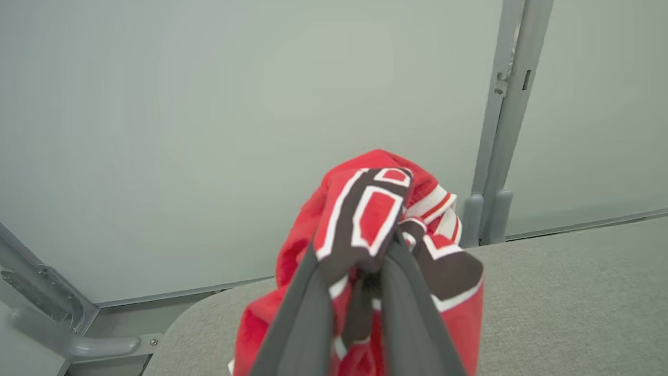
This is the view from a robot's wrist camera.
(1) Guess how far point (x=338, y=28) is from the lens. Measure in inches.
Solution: Around 16 inches.
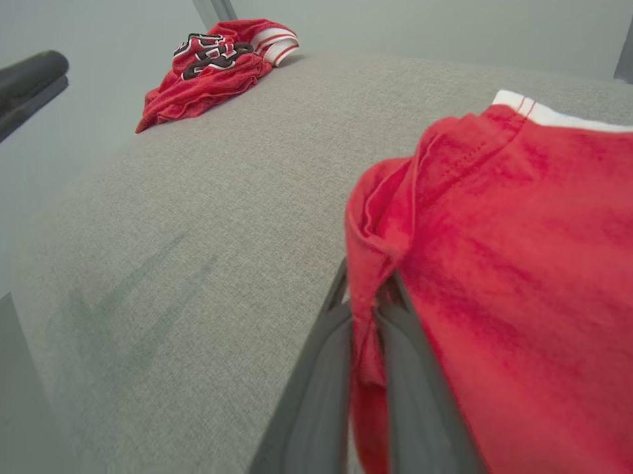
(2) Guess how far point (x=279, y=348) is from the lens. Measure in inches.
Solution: Around 7 inches.
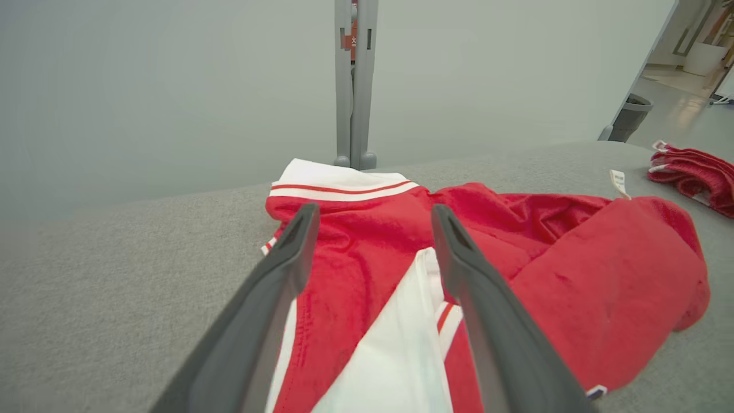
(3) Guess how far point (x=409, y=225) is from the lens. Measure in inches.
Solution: Around 9 inches.
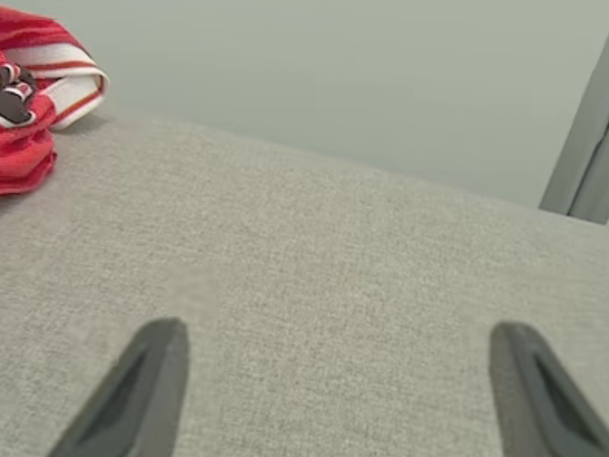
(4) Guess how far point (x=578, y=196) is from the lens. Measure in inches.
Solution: Around 31 inches.
